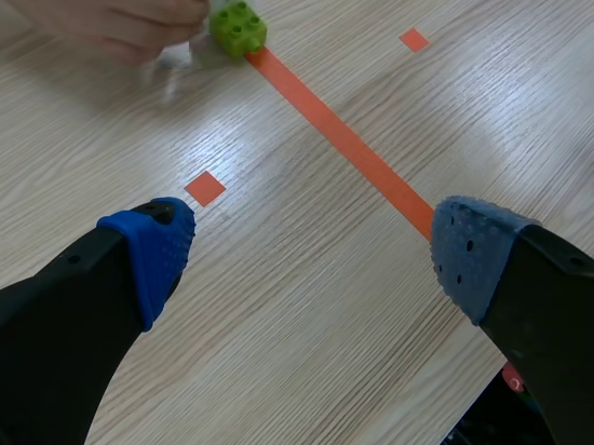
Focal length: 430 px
the lime-green studded brick near (238, 28) grasp width (m): 0.039
lens-to-lime-green studded brick near (238, 28) distance (m): 0.313
